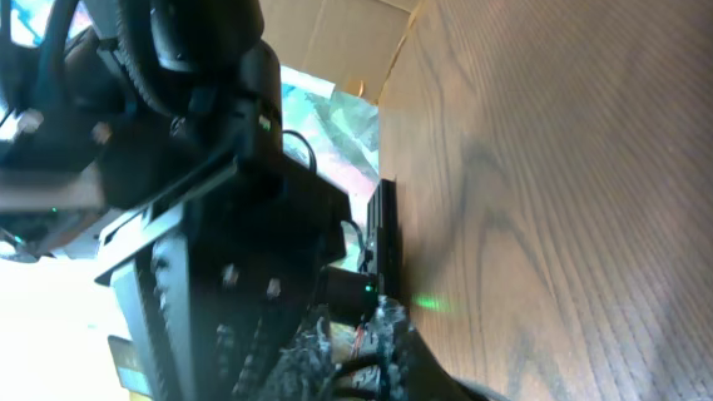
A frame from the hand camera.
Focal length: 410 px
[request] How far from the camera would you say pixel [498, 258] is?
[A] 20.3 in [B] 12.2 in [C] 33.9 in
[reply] B
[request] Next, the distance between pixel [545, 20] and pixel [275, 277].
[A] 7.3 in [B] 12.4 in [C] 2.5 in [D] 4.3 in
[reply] B
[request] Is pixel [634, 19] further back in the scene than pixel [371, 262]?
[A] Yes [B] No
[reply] B
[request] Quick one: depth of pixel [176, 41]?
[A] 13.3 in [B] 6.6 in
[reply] B
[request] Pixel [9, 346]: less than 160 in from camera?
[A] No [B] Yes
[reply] B
